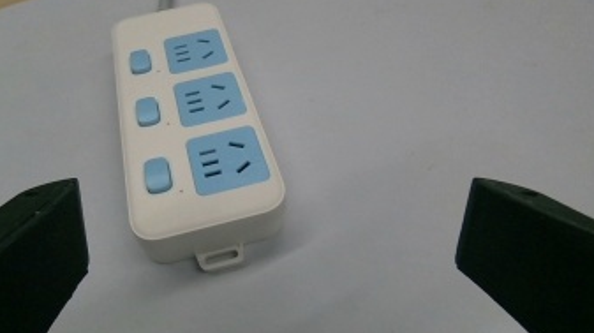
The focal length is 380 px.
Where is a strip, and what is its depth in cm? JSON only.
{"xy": [196, 134], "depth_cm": 18.8}
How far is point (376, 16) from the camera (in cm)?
27.3
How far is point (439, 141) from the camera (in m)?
0.21
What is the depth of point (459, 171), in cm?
19.9
